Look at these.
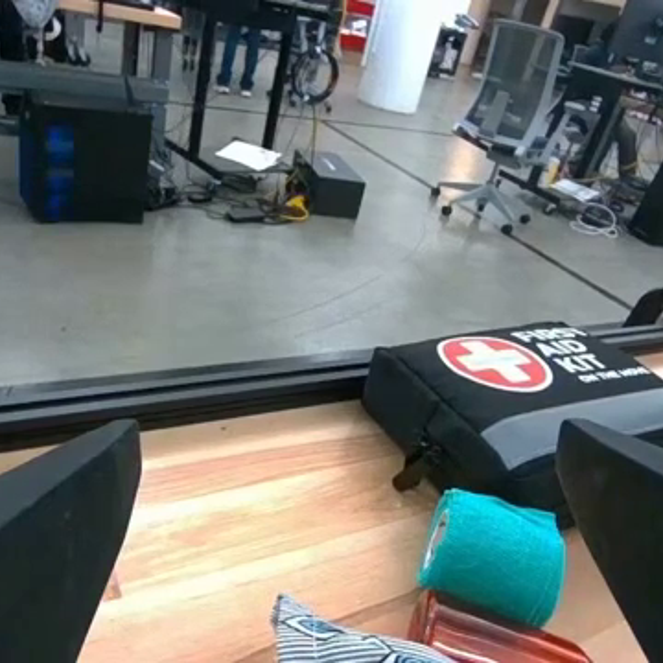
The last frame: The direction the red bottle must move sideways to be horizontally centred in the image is left.
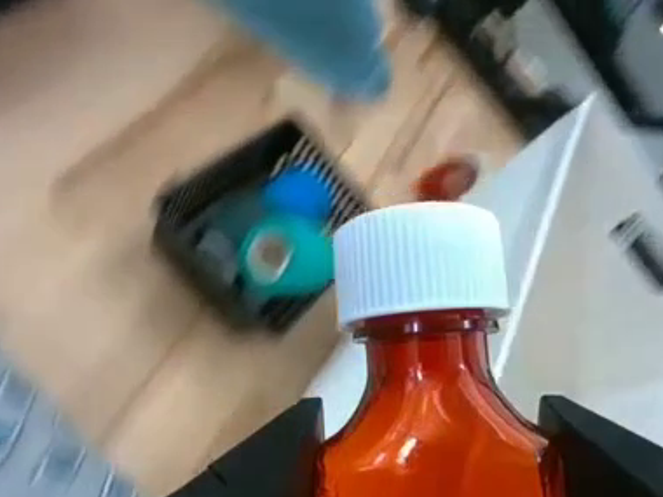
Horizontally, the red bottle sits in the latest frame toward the right.
